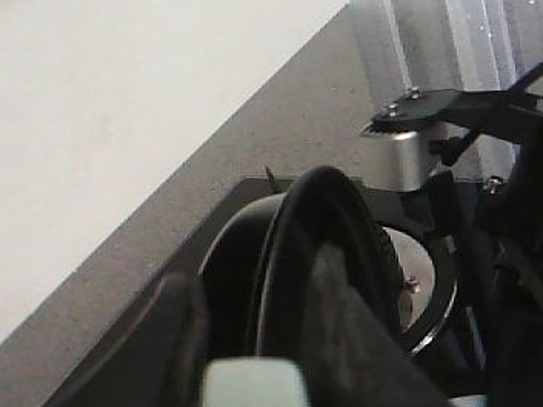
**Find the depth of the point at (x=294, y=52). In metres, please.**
about 0.997 m

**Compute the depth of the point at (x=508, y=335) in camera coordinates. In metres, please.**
about 0.307 m

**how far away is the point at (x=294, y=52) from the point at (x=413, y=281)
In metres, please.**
about 0.553 m

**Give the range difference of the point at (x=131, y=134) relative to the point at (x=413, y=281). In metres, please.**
about 0.241 m

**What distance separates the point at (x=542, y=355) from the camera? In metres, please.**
about 0.305 m

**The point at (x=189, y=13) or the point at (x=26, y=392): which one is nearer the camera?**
the point at (x=26, y=392)

